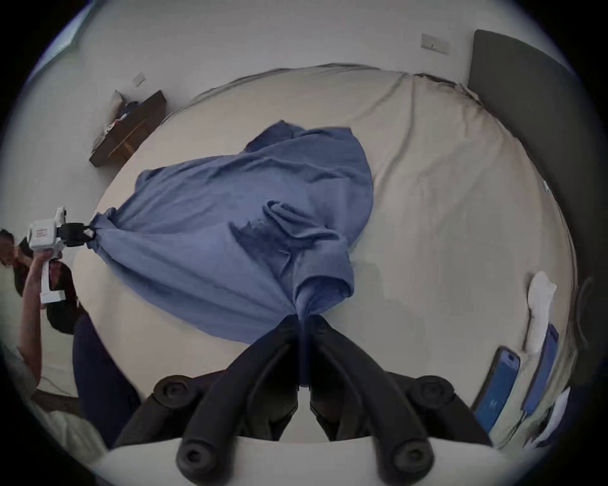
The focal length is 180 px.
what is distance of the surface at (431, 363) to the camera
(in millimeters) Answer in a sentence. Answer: The surface at (431, 363) is at a depth of 136 mm.
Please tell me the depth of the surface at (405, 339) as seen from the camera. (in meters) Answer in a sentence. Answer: Looking through the camera, the surface at (405, 339) is about 0.156 m away.
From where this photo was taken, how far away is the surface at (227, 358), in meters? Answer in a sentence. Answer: Looking through the camera, the surface at (227, 358) is about 0.175 m away.
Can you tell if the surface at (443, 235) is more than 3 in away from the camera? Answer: Yep.
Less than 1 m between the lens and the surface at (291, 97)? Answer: Yep.
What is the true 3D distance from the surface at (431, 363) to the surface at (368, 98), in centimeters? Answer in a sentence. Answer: distance from the surface at (431, 363) to the surface at (368, 98) is roughly 62.3 cm
